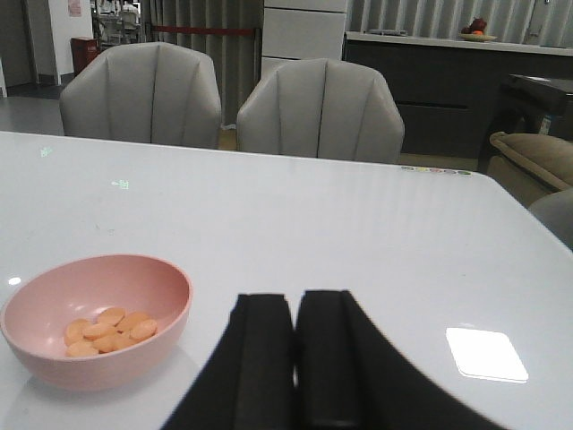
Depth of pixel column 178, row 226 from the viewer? About 59.1 cm.
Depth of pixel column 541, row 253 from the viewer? About 59.2 cm.
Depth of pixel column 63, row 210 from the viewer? About 61.2 cm.
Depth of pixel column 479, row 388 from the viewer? About 35.9 cm.
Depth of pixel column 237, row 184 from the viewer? About 75.3 cm.
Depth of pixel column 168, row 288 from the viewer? About 39.1 cm.
